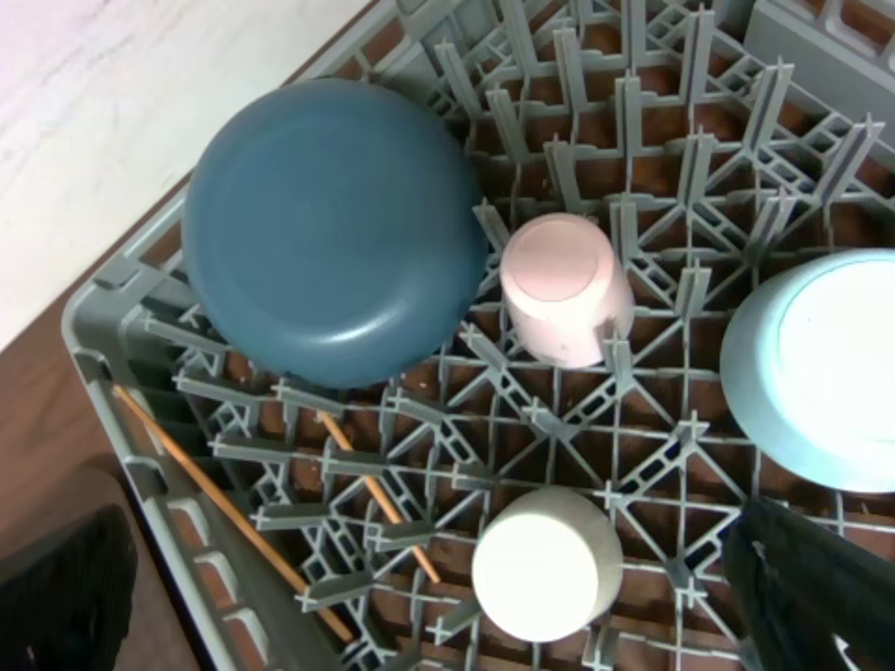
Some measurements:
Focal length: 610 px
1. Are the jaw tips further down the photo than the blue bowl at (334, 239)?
yes
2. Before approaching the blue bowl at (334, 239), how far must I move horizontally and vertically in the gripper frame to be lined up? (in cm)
left by 5.2 cm, then down by 2.5 cm
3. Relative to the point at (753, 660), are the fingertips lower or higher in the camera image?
higher
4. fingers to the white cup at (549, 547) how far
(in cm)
19.8 cm
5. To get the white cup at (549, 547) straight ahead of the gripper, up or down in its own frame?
down
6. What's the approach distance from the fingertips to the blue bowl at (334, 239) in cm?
27.0 cm
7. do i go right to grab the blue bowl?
no
